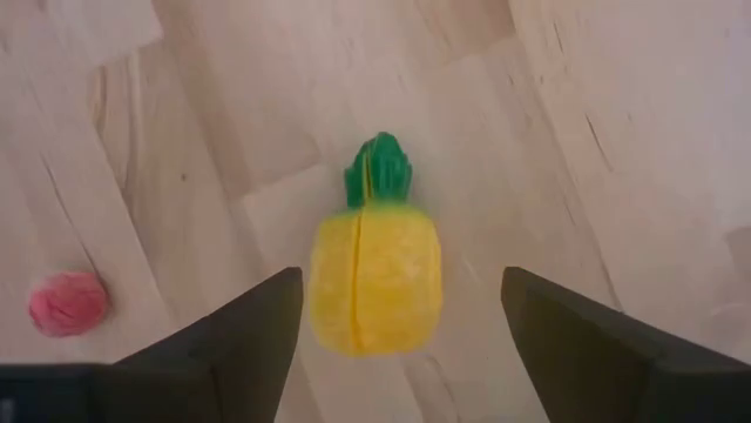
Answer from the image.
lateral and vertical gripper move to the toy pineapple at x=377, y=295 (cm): left 0.9 and down 0.9
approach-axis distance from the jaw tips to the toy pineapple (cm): 0.5
